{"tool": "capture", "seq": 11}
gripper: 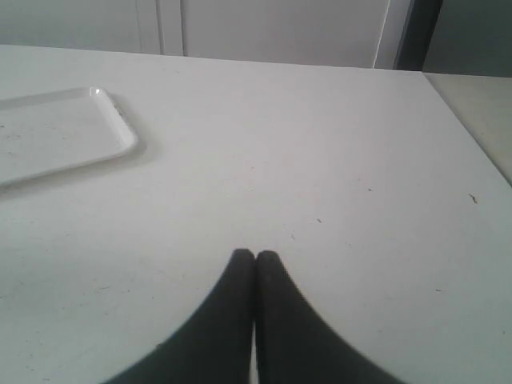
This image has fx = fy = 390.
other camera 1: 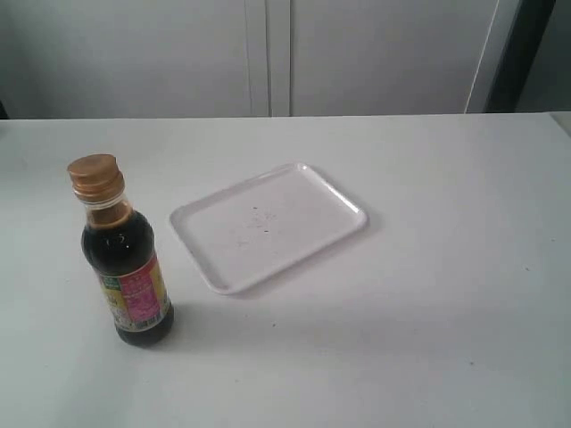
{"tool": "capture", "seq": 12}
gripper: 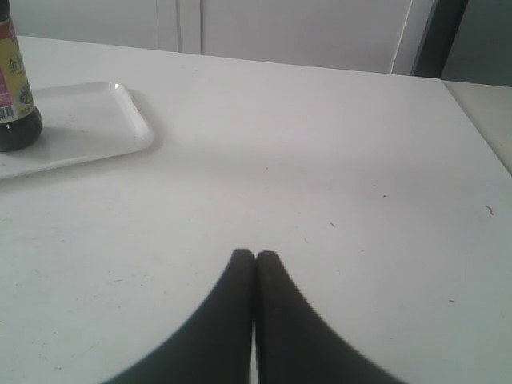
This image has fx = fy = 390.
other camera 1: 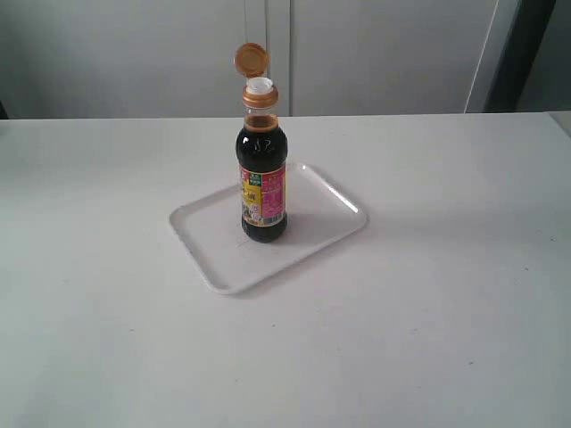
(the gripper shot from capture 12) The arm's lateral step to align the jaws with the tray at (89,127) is 19.3 centimeters to the left.
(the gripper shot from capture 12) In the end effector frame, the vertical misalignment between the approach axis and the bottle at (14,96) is 0.8 centimeters up.
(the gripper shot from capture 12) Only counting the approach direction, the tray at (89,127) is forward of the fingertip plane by 36.5 centimeters.
